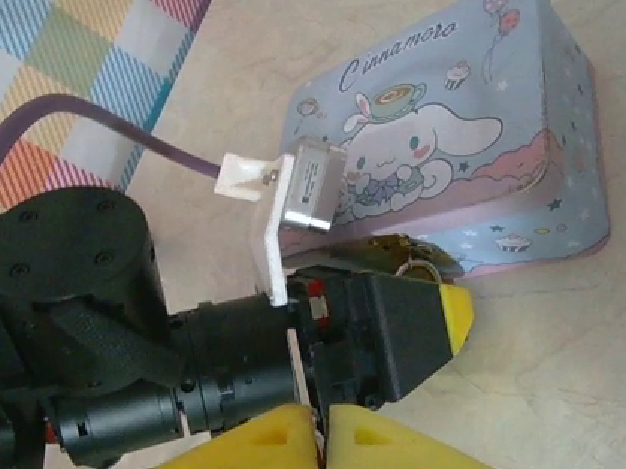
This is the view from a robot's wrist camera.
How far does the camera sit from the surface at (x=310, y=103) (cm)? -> It's about 36.6 centimeters away.
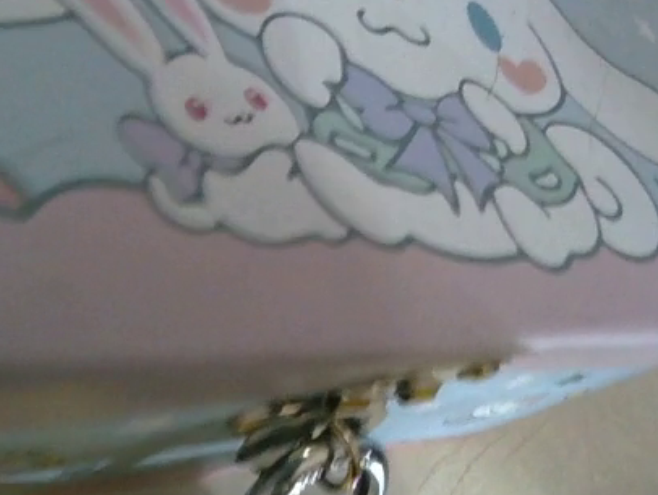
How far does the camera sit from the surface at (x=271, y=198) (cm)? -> It's about 5.1 centimeters away.
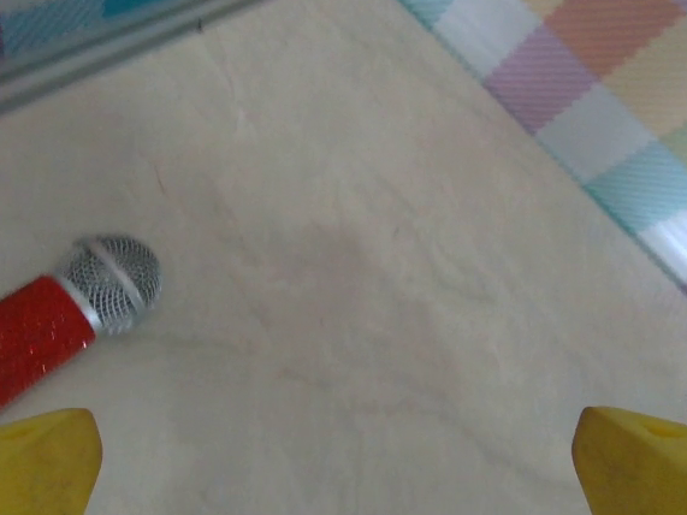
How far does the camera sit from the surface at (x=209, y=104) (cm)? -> It's about 34.4 centimeters away.
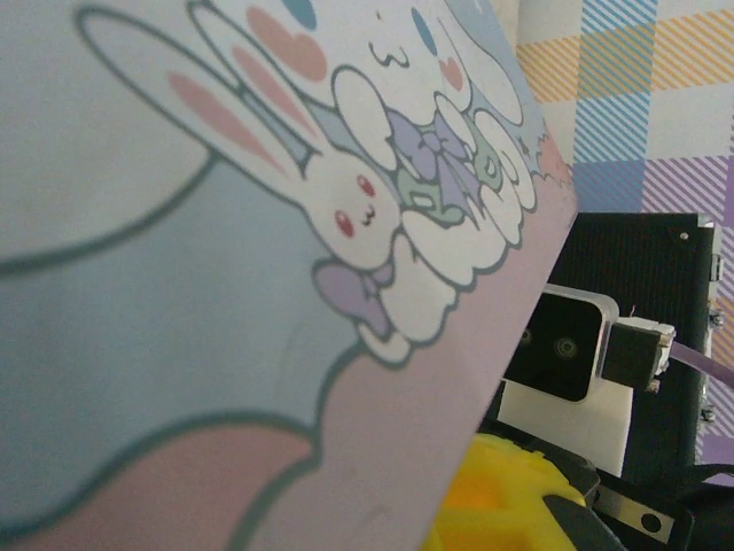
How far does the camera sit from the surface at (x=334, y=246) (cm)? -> It's about 6.1 centimeters away.
